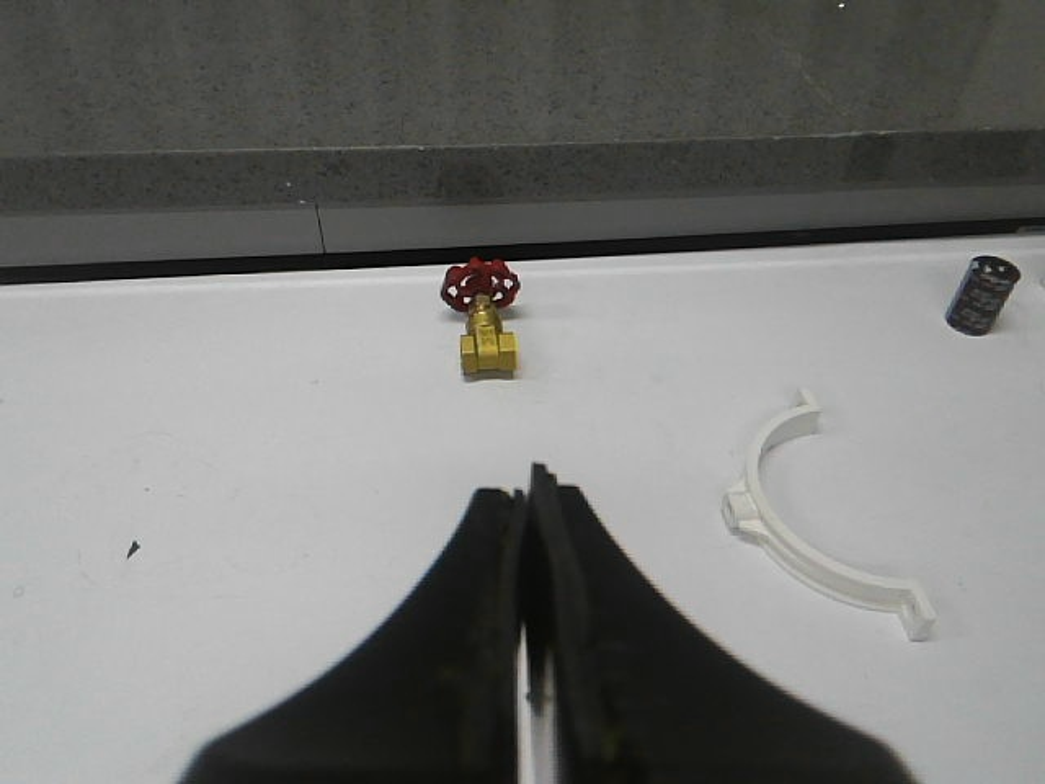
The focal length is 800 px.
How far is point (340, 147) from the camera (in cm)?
50.9
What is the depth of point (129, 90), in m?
0.558
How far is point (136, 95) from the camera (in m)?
0.553
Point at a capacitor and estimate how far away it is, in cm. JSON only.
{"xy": [991, 276], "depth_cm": 50.8}
